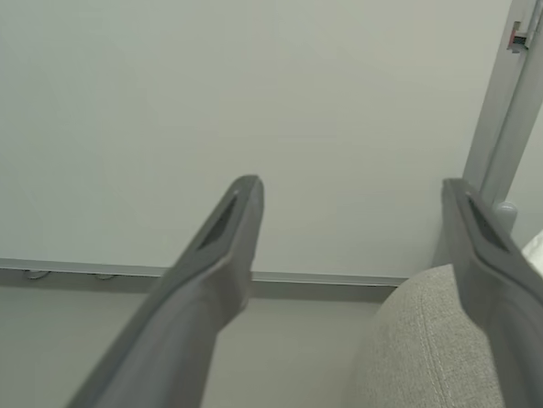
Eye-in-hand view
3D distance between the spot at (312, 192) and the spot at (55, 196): 36 cm
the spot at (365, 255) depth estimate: 71 cm
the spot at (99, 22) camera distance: 54 cm
